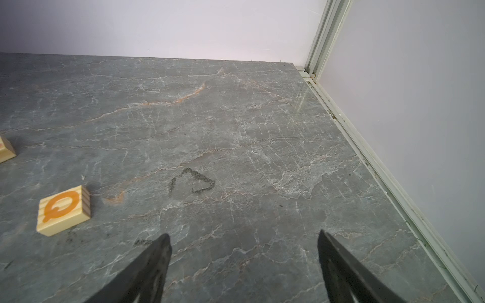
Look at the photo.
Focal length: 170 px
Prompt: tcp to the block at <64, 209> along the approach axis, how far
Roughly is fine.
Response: 0.05 metres

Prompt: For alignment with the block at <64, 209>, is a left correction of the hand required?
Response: yes

